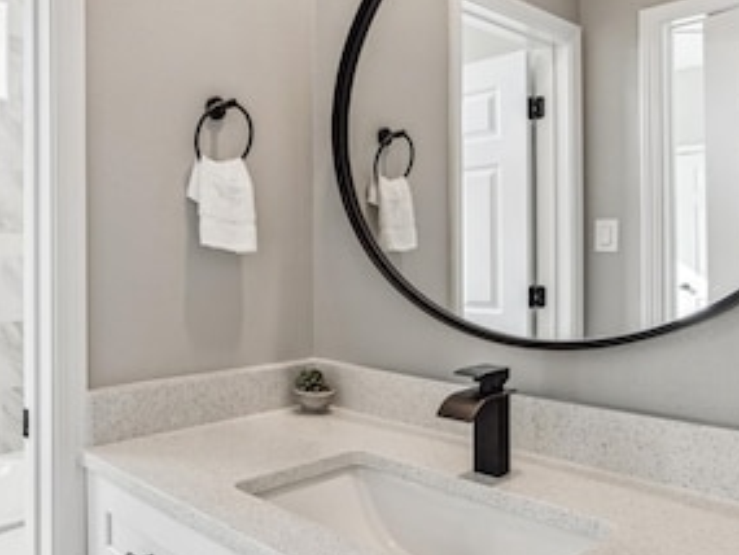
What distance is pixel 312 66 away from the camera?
1.68m

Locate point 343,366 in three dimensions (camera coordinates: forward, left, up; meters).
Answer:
(1.64, 0.08, -0.21)

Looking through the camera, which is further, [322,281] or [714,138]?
[322,281]

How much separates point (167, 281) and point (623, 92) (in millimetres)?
898

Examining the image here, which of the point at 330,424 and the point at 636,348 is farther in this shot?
the point at 330,424

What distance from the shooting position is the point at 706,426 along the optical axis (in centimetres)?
122

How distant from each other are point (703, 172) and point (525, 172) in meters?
0.29

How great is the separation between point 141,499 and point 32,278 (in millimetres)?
455

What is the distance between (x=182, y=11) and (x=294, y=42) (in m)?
0.33

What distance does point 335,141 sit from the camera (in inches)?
64.0

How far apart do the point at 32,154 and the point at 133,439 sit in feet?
1.95

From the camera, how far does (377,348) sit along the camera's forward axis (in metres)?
1.61

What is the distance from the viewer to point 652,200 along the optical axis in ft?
4.11

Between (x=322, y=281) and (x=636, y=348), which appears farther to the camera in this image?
(x=322, y=281)

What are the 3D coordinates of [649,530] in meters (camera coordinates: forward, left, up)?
(1.06, -0.35, -0.34)

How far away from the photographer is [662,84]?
1.24 meters

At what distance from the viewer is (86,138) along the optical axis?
48.3 inches

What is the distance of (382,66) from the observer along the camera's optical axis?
1575 millimetres

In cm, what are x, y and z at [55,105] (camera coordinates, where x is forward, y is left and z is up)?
(116, 58, 32)

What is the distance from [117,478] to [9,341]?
1940mm

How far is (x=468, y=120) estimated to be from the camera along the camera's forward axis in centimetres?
146
